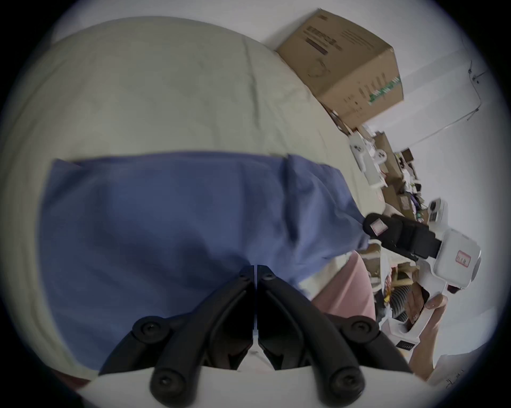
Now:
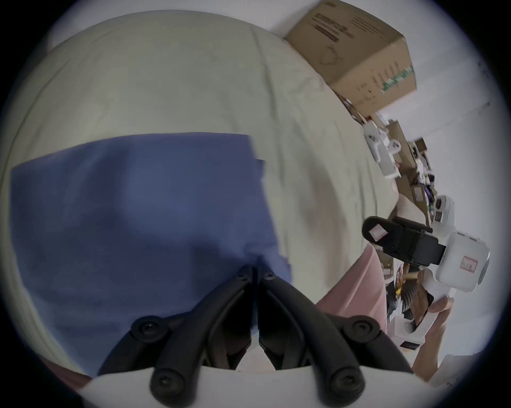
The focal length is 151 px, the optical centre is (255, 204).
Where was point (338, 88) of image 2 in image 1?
[325, 99]
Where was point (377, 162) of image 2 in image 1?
[362, 172]
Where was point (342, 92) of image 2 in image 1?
[329, 104]
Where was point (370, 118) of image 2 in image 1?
[357, 129]
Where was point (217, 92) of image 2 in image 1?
[202, 100]
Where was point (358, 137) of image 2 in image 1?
[343, 148]
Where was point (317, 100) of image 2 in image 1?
[303, 111]
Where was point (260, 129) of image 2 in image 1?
[243, 137]
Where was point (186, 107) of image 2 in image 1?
[170, 114]
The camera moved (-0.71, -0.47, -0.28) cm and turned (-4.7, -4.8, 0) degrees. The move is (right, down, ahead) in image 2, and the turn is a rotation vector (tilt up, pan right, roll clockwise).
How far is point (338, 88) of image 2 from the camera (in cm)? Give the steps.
In image 1: (325, 99)
Lens distortion: too large to triangulate
Depth by eye ≈ 48.2 cm
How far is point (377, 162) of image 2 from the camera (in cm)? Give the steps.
In image 1: (362, 172)
Lens distortion: too large to triangulate
Depth by eye ≈ 48.1 cm
